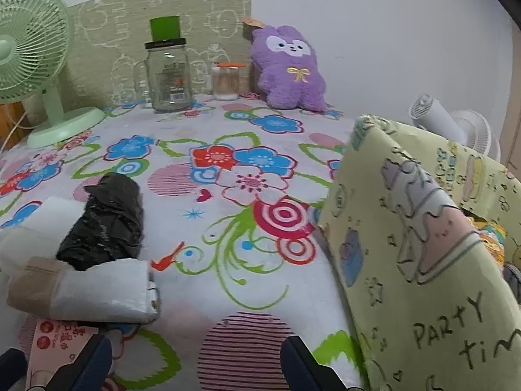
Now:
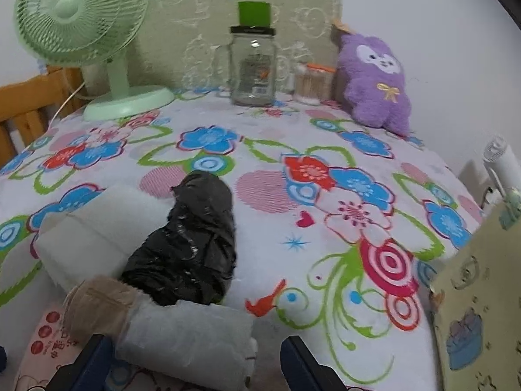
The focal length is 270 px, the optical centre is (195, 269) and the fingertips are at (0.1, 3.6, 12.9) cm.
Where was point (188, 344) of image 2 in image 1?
[101, 289]
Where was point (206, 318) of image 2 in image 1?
[112, 268]
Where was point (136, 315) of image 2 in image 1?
[64, 277]
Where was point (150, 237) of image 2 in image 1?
[74, 226]
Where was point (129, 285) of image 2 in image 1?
[59, 260]
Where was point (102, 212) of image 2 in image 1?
[41, 217]
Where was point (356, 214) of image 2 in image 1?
[253, 182]
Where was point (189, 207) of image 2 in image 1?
[97, 198]
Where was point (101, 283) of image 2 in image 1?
[36, 261]
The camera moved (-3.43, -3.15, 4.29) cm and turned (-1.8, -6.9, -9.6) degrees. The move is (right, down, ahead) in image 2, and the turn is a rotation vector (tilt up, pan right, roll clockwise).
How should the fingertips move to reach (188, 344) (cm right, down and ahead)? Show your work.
Same point in image 1: (101, 289)
Lens distortion: small
Corrected for the turn = (101, 289) rotated by (1.8, 6.9, 9.6) degrees = (135, 267)
Shift in y = 267 - 344 = -77 px
Pixels from centre = 267 - 269 = -2 px
Depth = (focal length · move down - pixels from centre · move ahead) / shift = (270 · (-3.15) - (-2) · 4.29) / (-77) = (-850.5 - (-8.58)) / (-77) = -841.92 / (-77) = 10.9 cm
Right of the camera = (x - centre x) · depth / focal length = (188 - 195) · 10.9 / 270 = -0.3 cm
Down from the camera = (y - centre y) · depth / focal length = (344 - 269) · 10.9 / 270 = 3.0 cm
From the fingertips = (right, down, depth) - fingertips = (-0.3, 3.0, 10.9) - (0.1, 3.6, 12.9) = (-0.4, -0.6, -2.0) cm
If I closed now, would that point be between the fingertips? maybe
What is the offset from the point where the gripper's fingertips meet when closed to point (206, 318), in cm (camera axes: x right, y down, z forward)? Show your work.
Same point in image 1: (112, 268)
Lens distortion: small
Corrected for the turn = (112, 268) rotated by (1.8, 6.9, 9.6) degrees = (148, 249)
Shift in y = 249 - 318 = -69 px
Pixels from centre = 249 - 269 = -20 px
Depth = (focal length · move down - pixels from centre · move ahead) / shift = (270 · (-3.15) - (-20) · 4.29) / (-69) = (-850.5 - (-85.8)) / (-69) = -764.7 / (-69) = 11.1 cm
Right of the camera = (x - centre x) · depth / focal length = (206 - 195) · 11.1 / 270 = 0.5 cm
Down from the camera = (y - centre y) · depth / focal length = (318 - 269) · 11.1 / 270 = 2.0 cm
From the fingertips = (right, down, depth) - fingertips = (0.5, 2.0, 11.1) - (0.1, 3.6, 12.9) = (0.4, -1.6, -1.8) cm
If I closed now, would that point be between the fingertips? no
